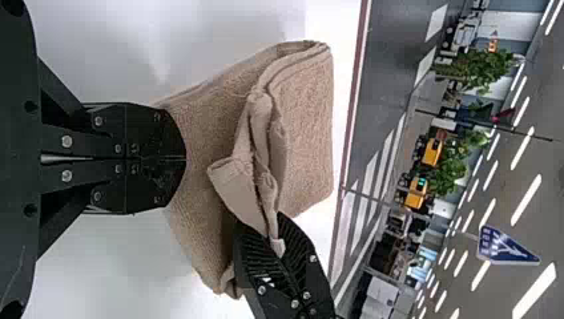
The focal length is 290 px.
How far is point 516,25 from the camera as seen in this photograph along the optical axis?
11.693 meters

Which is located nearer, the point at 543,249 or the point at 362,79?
the point at 362,79

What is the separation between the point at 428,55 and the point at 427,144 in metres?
3.405

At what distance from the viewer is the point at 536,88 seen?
7.990 metres

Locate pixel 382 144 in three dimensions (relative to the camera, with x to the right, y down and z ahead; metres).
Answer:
(1.777, -0.250, 5.103)

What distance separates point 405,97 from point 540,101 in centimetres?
441.5

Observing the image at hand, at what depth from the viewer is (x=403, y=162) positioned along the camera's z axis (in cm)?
827.8

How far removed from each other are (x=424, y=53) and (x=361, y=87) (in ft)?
12.637

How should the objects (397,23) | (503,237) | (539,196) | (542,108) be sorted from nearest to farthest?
(503,237) < (397,23) < (539,196) < (542,108)

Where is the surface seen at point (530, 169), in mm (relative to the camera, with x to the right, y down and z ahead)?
(5456, 247, 6273)

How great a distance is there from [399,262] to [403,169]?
304.7 cm

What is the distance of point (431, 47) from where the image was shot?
259.77 inches

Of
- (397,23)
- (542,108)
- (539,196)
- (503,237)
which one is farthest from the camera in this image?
(542,108)

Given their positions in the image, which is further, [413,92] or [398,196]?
[398,196]

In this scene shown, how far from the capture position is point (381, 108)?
429.4cm

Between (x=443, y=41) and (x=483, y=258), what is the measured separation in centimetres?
727.2

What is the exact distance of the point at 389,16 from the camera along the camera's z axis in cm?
335.0

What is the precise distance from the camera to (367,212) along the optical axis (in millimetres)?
5919

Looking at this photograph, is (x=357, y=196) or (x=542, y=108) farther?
(x=542, y=108)

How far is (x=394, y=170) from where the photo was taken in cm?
712.8

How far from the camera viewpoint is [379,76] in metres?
3.747

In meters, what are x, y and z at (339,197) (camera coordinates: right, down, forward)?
(0.742, 0.504, 3.710)

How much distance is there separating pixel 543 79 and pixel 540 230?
516.7 cm
